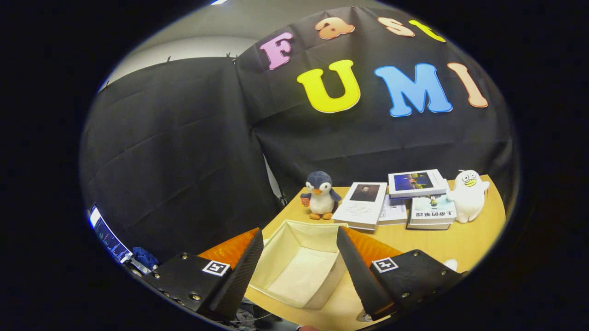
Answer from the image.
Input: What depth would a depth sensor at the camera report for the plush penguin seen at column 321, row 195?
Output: 0.601 m
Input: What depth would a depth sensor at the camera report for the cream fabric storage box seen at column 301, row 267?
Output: 0.400 m
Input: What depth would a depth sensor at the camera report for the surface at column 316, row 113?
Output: 0.801 m
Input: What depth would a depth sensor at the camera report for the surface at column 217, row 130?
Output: 0.802 m
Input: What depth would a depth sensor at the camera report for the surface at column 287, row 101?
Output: 0.841 m
